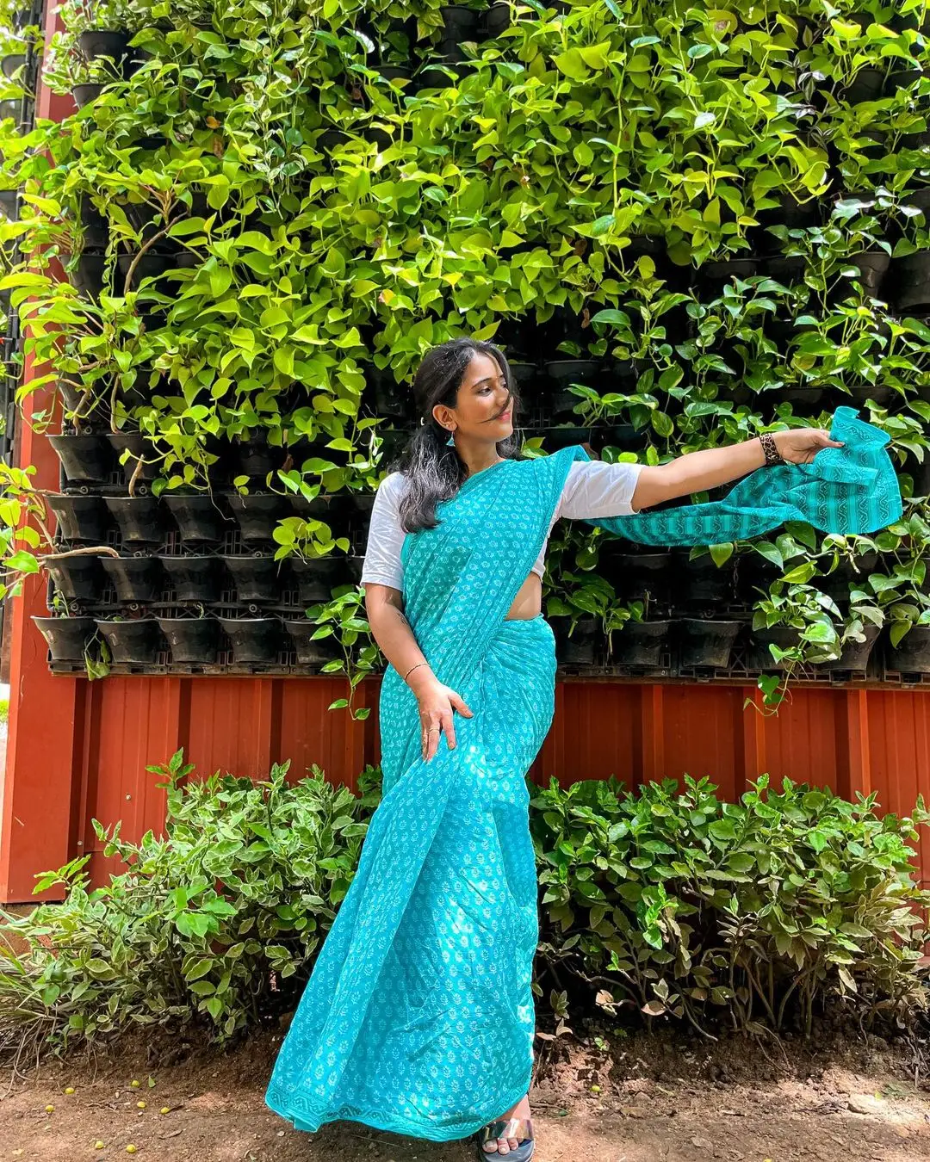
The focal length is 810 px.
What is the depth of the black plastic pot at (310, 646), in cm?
254.7
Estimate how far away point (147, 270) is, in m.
2.70
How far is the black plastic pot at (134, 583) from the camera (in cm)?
265.2
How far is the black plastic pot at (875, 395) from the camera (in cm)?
234.8
